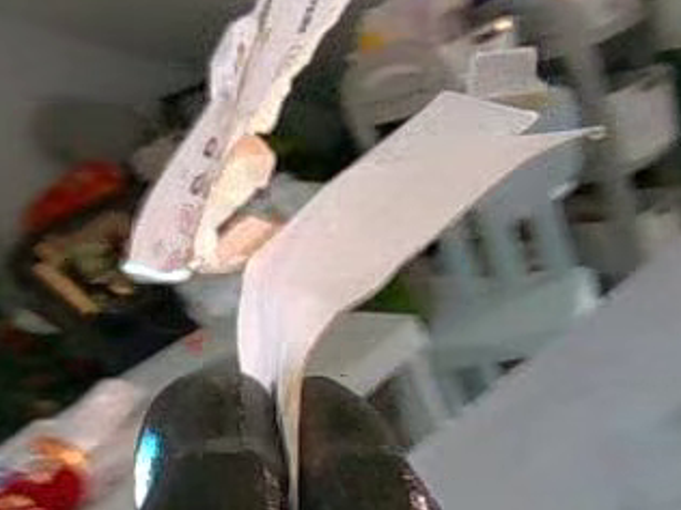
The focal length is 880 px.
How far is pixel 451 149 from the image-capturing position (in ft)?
0.374

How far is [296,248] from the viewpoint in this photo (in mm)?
107

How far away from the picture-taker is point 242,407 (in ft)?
0.268

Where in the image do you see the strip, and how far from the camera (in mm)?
(376, 227), 107 mm

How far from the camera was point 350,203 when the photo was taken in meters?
0.111

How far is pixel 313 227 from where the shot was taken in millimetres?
109

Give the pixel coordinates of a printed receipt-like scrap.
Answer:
(255, 54)

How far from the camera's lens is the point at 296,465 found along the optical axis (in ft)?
0.256

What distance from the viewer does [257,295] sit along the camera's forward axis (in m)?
0.105

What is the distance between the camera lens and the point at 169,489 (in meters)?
0.067
